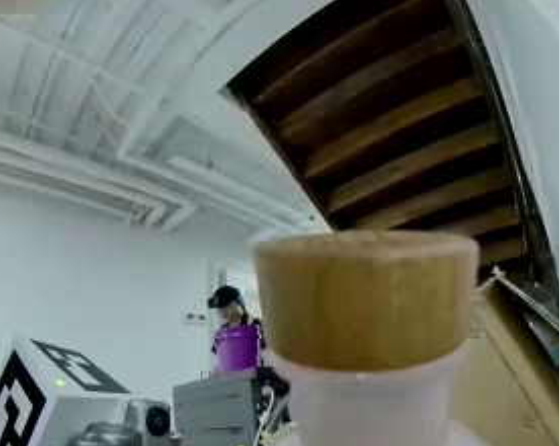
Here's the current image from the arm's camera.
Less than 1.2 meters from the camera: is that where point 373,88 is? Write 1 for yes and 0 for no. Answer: 0
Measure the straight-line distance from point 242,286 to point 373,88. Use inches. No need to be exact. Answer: 84 inches or so.
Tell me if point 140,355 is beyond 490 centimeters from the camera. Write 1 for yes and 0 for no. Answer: 0
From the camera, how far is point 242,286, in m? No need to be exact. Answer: It's roughly 3.08 meters from the lens.
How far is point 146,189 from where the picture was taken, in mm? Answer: It's 2401 millimeters away.
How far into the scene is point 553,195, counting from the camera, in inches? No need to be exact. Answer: The camera is 47 inches from point 553,195.
